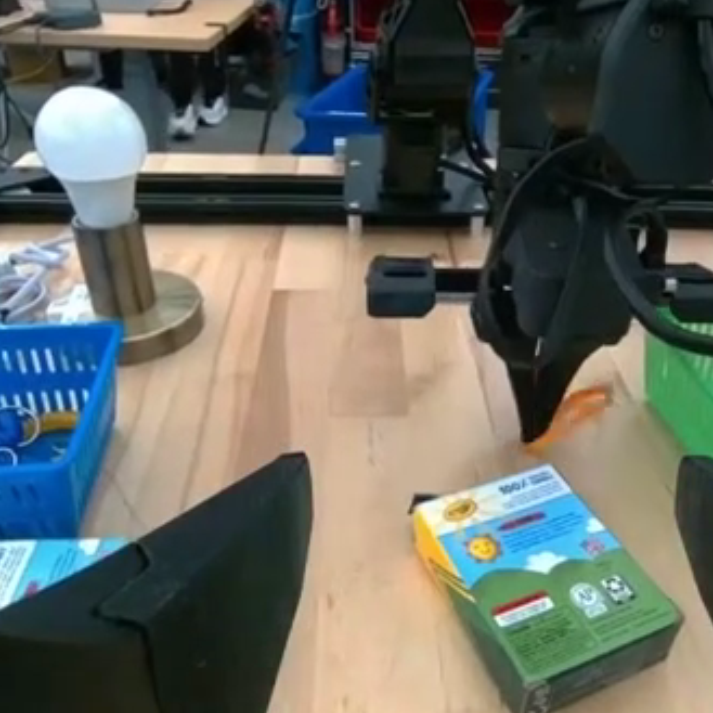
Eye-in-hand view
Would panning the wrist camera slightly left bring the box at <568, 616> nearer the image centre? no
If one sentence says the box at <568, 616> is not left of centre and another says the box at <568, 616> is not right of centre, which sentence is wrong, the second or the first? the second
